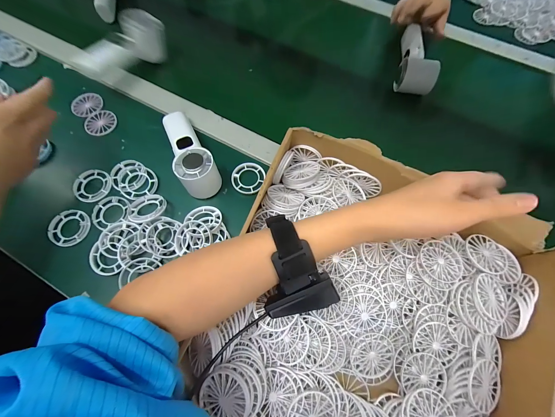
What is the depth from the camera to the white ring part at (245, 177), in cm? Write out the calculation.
Edges: (230, 176), (265, 176)
Physical span parallel to the image plane ≈ 5.4 cm
Apparent span = 265 − 230 = 35 px
Focal length ≈ 240 px
Depth = focal length × physical span / apparent span = 240 × 5.4 / 35 = 37.0 cm
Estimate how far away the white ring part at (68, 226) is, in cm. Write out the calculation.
Edges: (47, 227), (91, 227)
Physical span parallel to the image plane ≈ 6.1 cm
Apparent span = 91 − 47 = 44 px
Depth = focal length × physical span / apparent span = 240 × 6.1 / 44 = 33.3 cm
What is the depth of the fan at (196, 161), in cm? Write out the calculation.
Edges: (162, 117), (215, 194)
Physical span parallel to the image plane ≈ 14.1 cm
Apparent span = √((215 − 162)² + (194 − 117)²) = 93 px
Depth = focal length × physical span / apparent span = 240 × 14.1 / 93 = 36.4 cm
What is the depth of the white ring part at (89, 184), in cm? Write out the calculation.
Edges: (73, 185), (112, 185)
Physical span parallel to the image plane ≈ 5.9 cm
Apparent span = 112 − 73 = 39 px
Depth = focal length × physical span / apparent span = 240 × 5.9 / 39 = 36.3 cm
